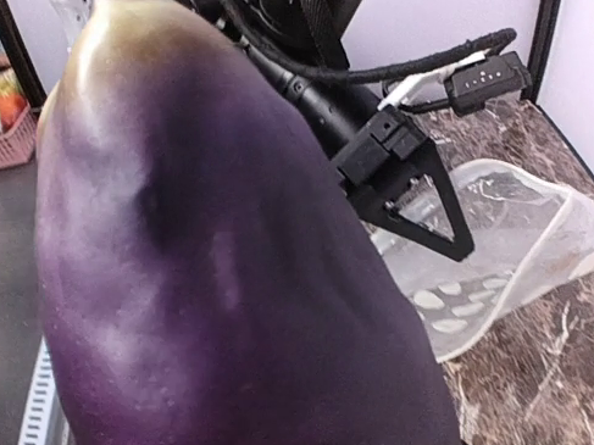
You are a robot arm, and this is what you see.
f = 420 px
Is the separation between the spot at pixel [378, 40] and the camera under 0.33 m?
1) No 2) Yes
1
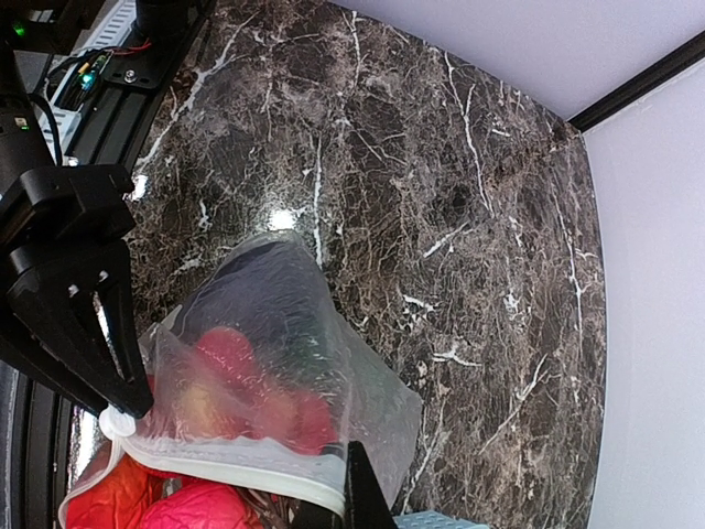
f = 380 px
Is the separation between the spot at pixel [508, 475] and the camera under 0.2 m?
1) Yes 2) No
2
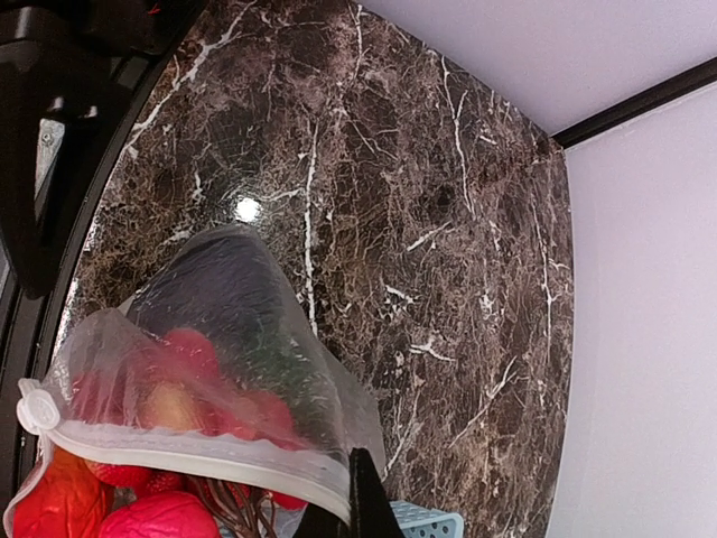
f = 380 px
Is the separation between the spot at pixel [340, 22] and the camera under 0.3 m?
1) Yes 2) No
2
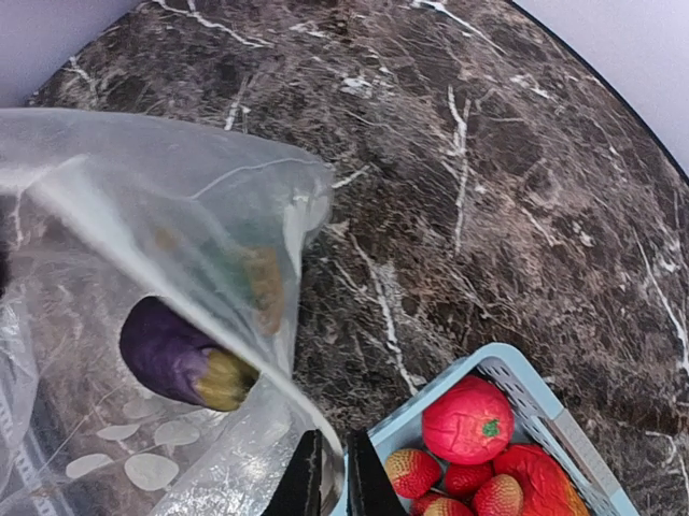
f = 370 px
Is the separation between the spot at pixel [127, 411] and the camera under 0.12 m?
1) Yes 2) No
2
